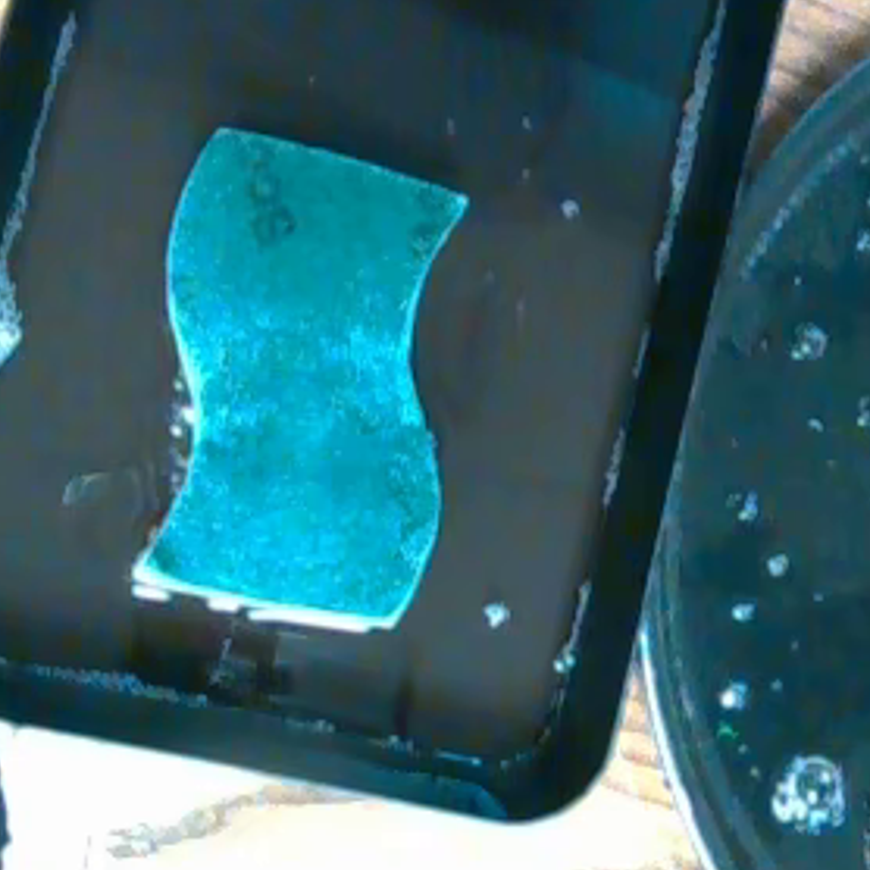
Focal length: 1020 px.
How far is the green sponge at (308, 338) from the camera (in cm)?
27.1
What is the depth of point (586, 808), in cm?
29.6
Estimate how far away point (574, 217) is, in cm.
29.5
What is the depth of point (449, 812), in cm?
26.8
